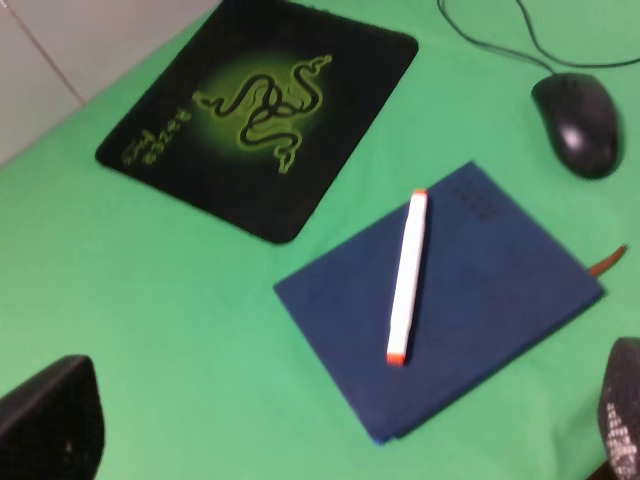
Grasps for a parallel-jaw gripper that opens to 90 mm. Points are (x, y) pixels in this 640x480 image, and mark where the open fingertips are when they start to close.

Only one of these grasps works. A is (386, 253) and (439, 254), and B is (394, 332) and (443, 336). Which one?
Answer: A

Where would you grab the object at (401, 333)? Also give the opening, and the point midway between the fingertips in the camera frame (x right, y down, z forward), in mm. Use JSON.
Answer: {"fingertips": [[386, 271], [432, 276]], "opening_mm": 37, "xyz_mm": [68, 25, 493]}

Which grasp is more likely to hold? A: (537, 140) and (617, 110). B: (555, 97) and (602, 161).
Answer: A

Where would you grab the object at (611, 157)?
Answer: [[531, 137], [624, 119]]

